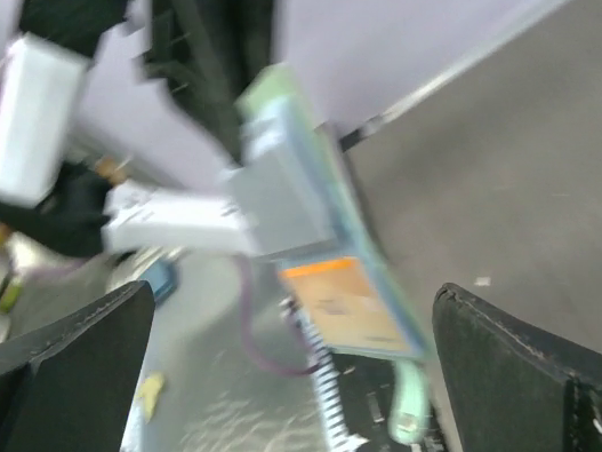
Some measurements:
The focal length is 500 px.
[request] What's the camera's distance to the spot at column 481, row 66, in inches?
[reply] 27.9 in
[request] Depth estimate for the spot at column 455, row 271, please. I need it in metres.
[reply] 0.577 m
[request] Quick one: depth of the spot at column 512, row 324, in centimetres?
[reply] 10.4 cm
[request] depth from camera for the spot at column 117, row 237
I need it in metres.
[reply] 0.515 m
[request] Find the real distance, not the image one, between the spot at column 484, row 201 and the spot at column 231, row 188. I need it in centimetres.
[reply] 41.5 cm
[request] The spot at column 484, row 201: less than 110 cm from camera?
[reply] Yes
